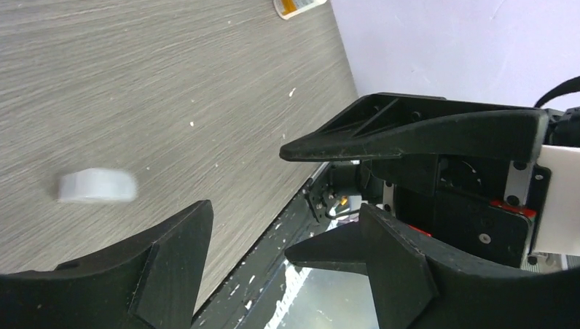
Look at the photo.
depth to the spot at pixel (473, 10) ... 644 millimetres
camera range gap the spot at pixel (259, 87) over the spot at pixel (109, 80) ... 185 millimetres
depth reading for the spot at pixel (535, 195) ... 156 millimetres
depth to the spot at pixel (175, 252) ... 102 millimetres
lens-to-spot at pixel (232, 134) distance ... 441 millimetres
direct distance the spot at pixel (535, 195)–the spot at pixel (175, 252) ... 170 millimetres
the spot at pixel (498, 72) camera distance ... 678 millimetres
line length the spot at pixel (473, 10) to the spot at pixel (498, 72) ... 143 millimetres
